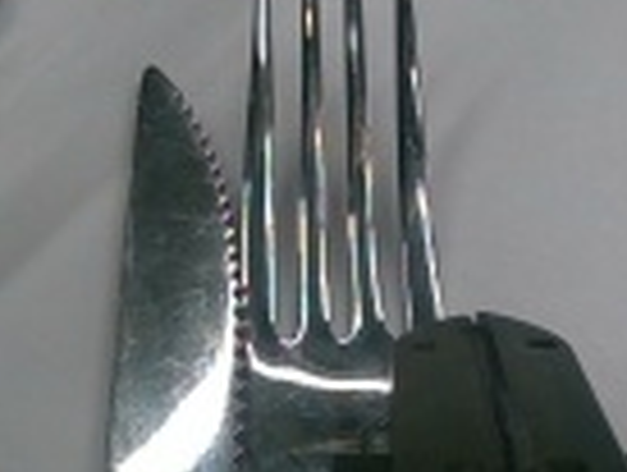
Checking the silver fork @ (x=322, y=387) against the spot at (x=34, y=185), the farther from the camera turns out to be the spot at (x=34, y=185).
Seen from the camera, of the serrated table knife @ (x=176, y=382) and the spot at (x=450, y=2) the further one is the spot at (x=450, y=2).
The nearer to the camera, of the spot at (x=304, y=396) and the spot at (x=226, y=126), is the spot at (x=304, y=396).
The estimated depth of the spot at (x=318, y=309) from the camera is four inches.
